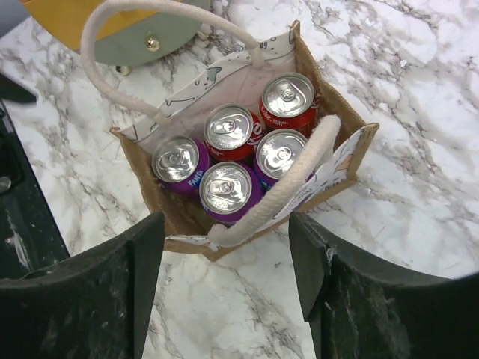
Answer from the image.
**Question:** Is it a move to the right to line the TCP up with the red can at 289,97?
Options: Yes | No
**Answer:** Yes

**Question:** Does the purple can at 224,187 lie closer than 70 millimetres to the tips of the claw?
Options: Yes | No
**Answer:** No

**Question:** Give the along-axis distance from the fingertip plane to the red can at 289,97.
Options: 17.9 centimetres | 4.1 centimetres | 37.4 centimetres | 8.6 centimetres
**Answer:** 17.9 centimetres

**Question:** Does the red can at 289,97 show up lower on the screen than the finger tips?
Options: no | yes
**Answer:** no

